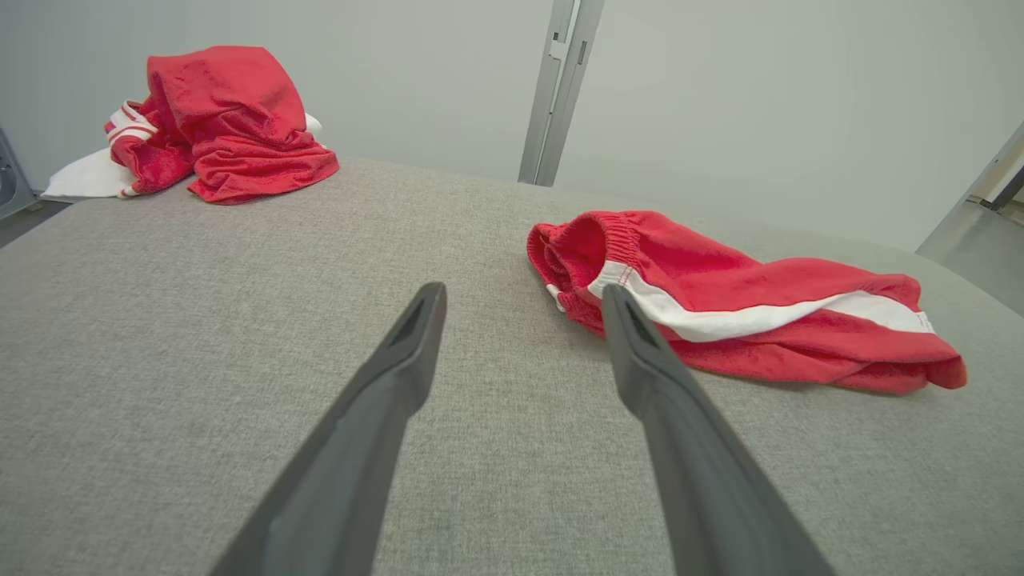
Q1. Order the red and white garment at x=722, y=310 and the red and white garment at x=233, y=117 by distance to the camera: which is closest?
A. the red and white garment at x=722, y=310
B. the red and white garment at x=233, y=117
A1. A.

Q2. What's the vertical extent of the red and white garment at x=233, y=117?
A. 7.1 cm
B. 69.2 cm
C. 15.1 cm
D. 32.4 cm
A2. A.

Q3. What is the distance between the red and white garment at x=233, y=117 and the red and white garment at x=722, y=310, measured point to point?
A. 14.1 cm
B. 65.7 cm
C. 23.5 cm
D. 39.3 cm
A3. D.

